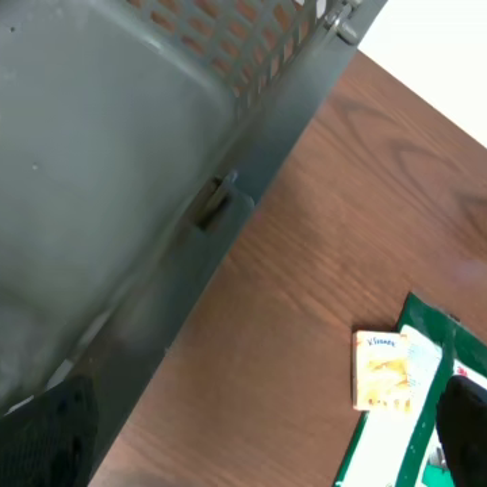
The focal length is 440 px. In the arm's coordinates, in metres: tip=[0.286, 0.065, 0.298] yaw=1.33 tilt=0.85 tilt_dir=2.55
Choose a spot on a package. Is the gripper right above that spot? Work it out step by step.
Package: at (394, 455)
Where the gripper would land: (131, 392)
Gap right in the image ≈ 0.252 m
Gap up in the image ≈ -0.056 m
Image right, in the arm's axes = (cos(yaw), sin(yaw)) = (cos(1.33), sin(1.33)) = (0.238, 0.971)
Image up, in the arm's axes = (-sin(yaw), cos(yaw)) = (-0.971, 0.238)
Move = gap right × image right + gap up × image up = 0.252 × (0.238, 0.971) + (-0.056) × (-0.971, 0.238) = (0.114, 0.231) m
New position = tip + move = (0.286, 0.065) + (0.114, 0.231) = (0.400, 0.296) m
Distance to move = √(0.114² + 0.231²) = 0.258 m
Lined up (within 0.02 m)? 0.258 ≥ 0.02, so no
